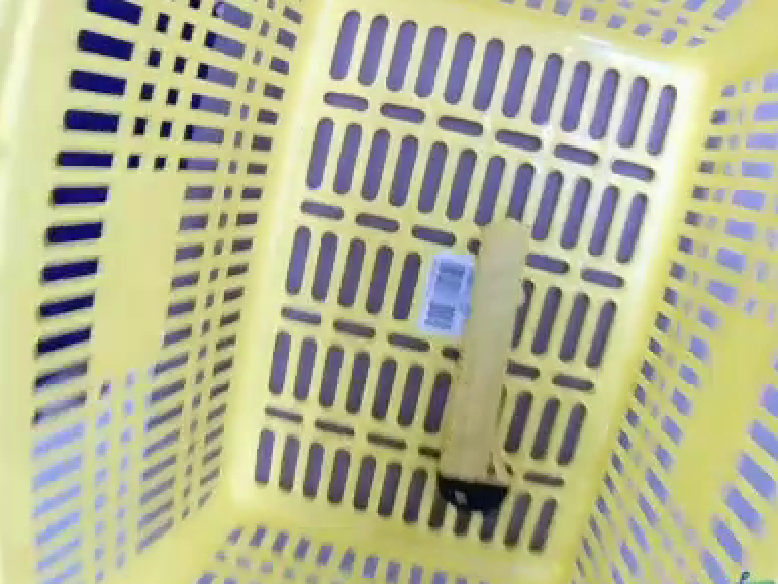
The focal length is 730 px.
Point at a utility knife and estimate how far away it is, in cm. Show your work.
Location: (483, 364)
Endpoints: (472, 509), (493, 221)
Size in pixels = sqrt((493 - 472)^2 + (509 - 221)^2) = 289 px
True size: about 14.0 cm
Depth = focal length * true size / size in pixels = 730 * 14.0 / 289 = 35.4 cm
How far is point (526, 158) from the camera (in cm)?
32.6
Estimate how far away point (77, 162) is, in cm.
19.1
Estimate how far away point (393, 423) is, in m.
0.368
